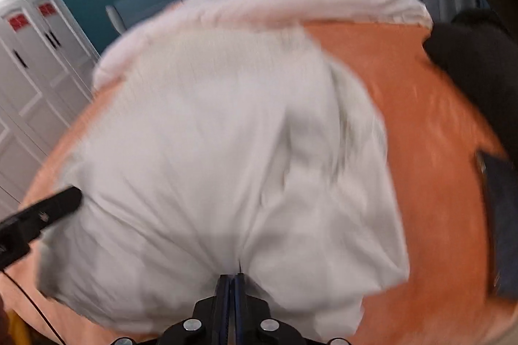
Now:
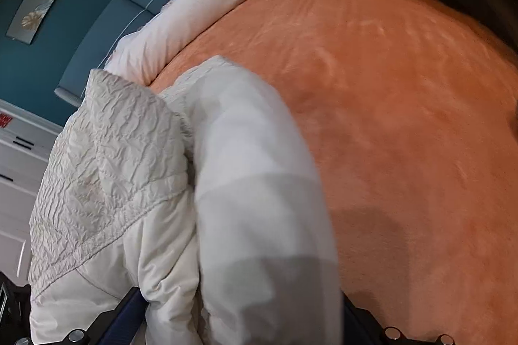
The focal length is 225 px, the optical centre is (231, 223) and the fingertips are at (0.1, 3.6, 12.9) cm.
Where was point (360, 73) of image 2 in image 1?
[393, 105]
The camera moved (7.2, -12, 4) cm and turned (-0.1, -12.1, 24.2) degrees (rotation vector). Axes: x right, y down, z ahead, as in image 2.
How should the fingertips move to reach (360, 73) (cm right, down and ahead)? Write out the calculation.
In image 1: (393, 105)
Lens distortion: too large to triangulate
Depth by eye ≈ 11.5 cm
Right of the camera ≈ 9.3 cm
Down from the camera ≈ -10.9 cm
Offset = (right, down, depth) − fingertips = (9.3, -10.9, 11.5) − (0.1, 3.6, 12.9) = (9.2, -14.5, -1.4) cm
Is that point where the fingertips would close? no
